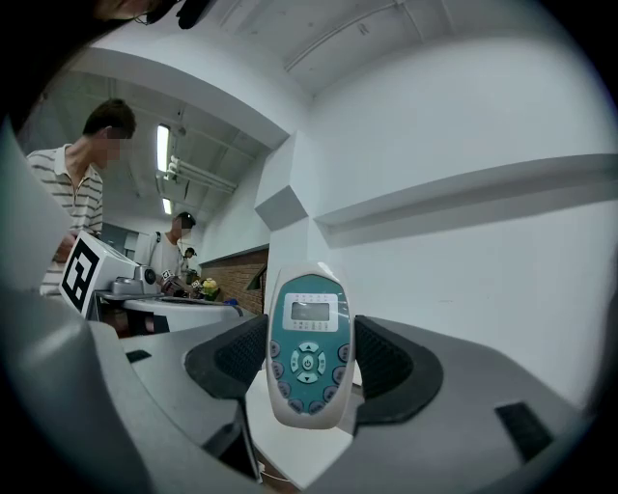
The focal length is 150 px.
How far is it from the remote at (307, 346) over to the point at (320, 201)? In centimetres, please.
~80.4 centimetres
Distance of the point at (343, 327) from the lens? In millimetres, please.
~82 millimetres
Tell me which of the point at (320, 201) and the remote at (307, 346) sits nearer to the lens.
the remote at (307, 346)
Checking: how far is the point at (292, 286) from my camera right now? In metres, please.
~0.097 metres
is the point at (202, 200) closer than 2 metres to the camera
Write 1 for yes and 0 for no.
0
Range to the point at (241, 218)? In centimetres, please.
~185.9 centimetres
